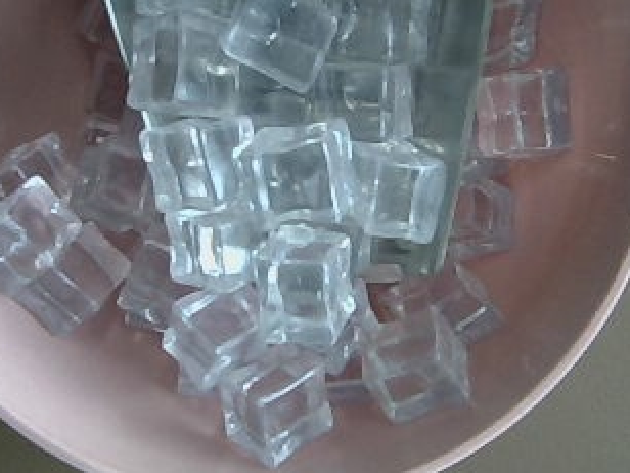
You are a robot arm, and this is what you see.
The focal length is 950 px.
Operator: Based on this photo, what's the distance between the surface at (252,68) and the surface at (178,299)? No need to be exact.
Robot: 66 mm
Operator: Compare the depth of the surface at (252,68) and the surface at (82,340). Which is farther?
Robot: The surface at (82,340)
Operator: Estimate, in the real 3D scene, the distance from the surface at (48,187) to the surface at (82,340). No need to be exact.
Robot: 49 mm
Operator: Which has the larger depth value, the surface at (285,375) or the surface at (590,443)?
Robot: The surface at (590,443)
Operator: Is distance camera to the surface at (178,299) smaller than 500 mm? Return a boolean.
Robot: True
Operator: Estimate the camera's range to the surface at (48,187). No need to be exact.
Robot: 264 mm
Operator: If I'm looking through this camera, how far away is the surface at (301,140)? No need to be exact.
Robot: 236 mm
